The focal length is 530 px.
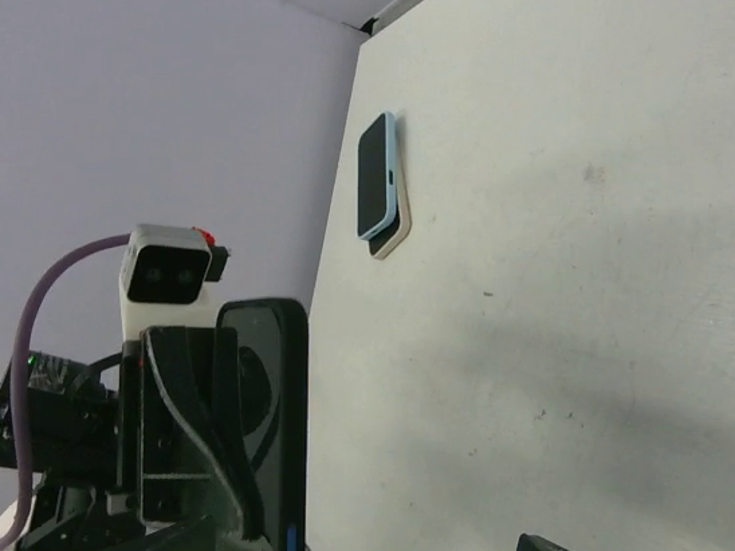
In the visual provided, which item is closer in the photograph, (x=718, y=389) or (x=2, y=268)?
(x=718, y=389)

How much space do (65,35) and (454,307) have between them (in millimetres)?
586

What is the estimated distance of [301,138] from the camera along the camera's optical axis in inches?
31.39

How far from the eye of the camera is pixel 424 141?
0.51 metres

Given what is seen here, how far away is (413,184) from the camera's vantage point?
51.9cm

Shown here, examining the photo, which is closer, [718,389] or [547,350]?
[718,389]

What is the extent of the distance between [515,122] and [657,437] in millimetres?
239

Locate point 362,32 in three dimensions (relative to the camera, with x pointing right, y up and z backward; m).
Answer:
(-0.007, 0.348, -0.749)

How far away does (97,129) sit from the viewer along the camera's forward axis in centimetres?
66.9

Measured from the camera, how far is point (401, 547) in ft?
1.59

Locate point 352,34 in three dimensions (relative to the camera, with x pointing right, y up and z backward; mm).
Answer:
(-23, 357, -772)

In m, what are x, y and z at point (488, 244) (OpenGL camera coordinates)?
(0.095, 0.024, -0.416)

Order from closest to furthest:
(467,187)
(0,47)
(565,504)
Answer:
1. (565,504)
2. (467,187)
3. (0,47)

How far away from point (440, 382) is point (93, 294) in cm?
47.7

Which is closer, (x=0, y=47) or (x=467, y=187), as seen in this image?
(x=467, y=187)

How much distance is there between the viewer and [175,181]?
71.5 centimetres

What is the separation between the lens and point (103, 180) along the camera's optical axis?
67.6 centimetres

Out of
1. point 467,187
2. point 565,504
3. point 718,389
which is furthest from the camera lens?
point 467,187

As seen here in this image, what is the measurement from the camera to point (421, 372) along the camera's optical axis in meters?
0.48

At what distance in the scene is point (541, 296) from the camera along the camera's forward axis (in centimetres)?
36.7

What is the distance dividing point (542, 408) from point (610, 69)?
0.736ft

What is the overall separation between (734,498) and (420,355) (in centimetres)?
26.5

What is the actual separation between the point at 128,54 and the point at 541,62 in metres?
0.54
